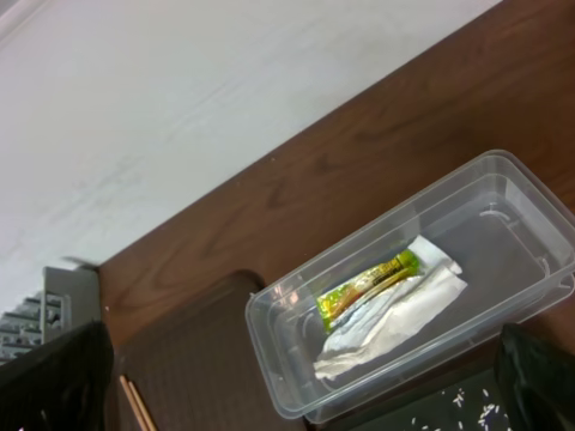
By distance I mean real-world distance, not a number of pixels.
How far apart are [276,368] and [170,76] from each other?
1.219 ft

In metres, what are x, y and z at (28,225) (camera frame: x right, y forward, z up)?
(-0.401, 0.610, -0.016)

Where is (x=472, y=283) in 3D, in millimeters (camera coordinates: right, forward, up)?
(203, 418, -74)

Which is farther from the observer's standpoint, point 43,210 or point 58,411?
point 43,210

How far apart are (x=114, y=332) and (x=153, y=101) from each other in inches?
15.38

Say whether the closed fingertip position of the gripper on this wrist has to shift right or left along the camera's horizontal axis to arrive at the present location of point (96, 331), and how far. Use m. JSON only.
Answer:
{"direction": "left", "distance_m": 0.047}

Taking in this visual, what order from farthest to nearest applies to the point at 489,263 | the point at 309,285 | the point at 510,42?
the point at 510,42, the point at 309,285, the point at 489,263

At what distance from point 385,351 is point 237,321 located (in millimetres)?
215

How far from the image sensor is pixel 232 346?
53.5 centimetres

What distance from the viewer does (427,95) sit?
0.54m

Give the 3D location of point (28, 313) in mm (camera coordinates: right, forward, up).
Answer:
(-429, 652, -162)

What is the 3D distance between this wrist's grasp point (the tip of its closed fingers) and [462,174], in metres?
0.35

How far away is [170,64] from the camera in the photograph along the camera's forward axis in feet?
1.57

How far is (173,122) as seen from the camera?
21.47 inches

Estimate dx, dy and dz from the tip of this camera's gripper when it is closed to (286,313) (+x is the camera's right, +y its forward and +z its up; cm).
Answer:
(-0.3, 40.4, -9.0)

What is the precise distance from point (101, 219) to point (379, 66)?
505 mm

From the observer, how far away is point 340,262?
0.46 meters

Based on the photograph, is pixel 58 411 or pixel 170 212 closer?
pixel 58 411

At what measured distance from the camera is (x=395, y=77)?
0.58 m

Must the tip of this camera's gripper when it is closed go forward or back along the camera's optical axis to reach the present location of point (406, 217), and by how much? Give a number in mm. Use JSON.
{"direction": "forward", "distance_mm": 330}

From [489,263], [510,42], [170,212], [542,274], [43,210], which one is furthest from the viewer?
[170,212]

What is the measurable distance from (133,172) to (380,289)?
1.309ft

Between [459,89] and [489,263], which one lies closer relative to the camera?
[489,263]

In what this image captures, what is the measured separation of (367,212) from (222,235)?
0.24m

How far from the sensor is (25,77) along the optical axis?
0.45m

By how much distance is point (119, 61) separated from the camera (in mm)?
461

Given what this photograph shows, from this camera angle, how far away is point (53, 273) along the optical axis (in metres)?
0.65
